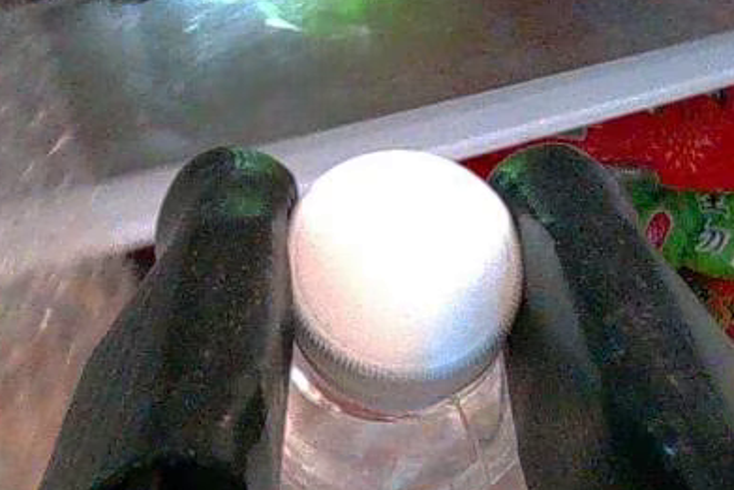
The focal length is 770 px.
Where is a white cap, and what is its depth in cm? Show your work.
Position in the image: (404, 248)
Endpoints: (395, 150), (419, 408)
Apparent size = √((419 − 395)² + (408 − 150)²) = 259 px
True size ≈ 2.9 cm
Distance = focal length × true size ÷ apparent size = 770 × 2.9 ÷ 259 = 8.6 cm
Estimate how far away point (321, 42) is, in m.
0.395
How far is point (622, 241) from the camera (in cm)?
7.3
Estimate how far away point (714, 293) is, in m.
0.459
